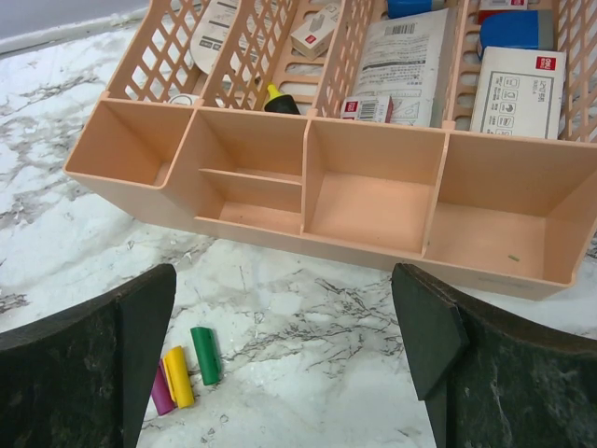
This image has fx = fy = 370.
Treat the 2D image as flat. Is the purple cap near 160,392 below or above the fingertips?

below

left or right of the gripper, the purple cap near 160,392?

left

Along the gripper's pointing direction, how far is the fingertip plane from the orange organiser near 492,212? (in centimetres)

9.4 centimetres

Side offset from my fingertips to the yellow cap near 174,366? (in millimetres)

left 83 millimetres

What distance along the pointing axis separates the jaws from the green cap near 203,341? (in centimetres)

2.5 centimetres

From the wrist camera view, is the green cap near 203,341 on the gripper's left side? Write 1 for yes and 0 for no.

1

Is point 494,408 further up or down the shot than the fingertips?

down

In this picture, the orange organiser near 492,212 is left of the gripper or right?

right

